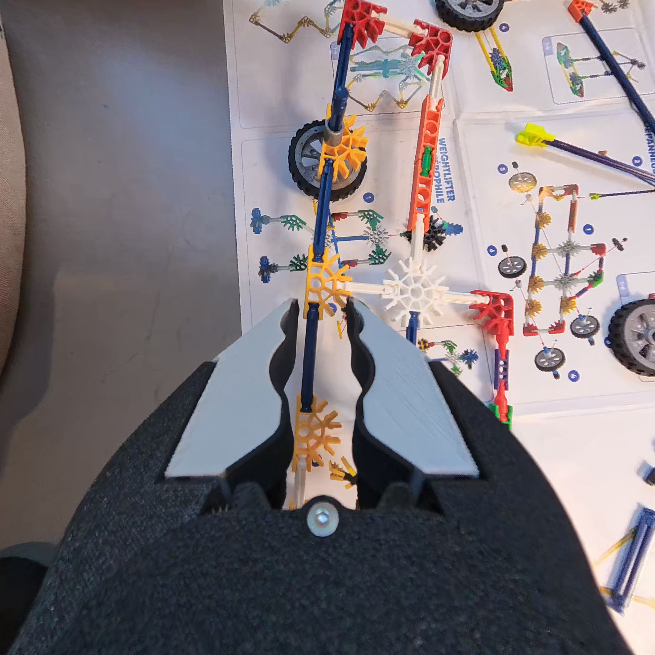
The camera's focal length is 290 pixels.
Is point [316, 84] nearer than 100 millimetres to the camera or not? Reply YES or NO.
NO
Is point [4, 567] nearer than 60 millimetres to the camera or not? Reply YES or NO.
NO
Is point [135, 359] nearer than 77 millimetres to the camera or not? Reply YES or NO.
NO
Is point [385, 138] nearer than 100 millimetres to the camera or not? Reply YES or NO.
NO
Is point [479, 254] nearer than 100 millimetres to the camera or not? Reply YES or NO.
NO
